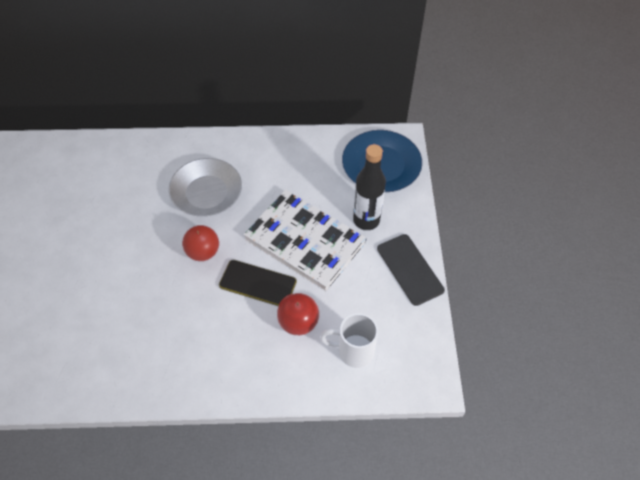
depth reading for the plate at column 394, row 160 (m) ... 1.61
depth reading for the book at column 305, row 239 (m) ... 1.47
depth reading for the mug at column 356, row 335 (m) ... 1.37
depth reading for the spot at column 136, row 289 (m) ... 1.42
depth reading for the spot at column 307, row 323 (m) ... 1.32
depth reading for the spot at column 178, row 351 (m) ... 1.35
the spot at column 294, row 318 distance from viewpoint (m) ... 1.31
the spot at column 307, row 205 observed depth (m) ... 1.51
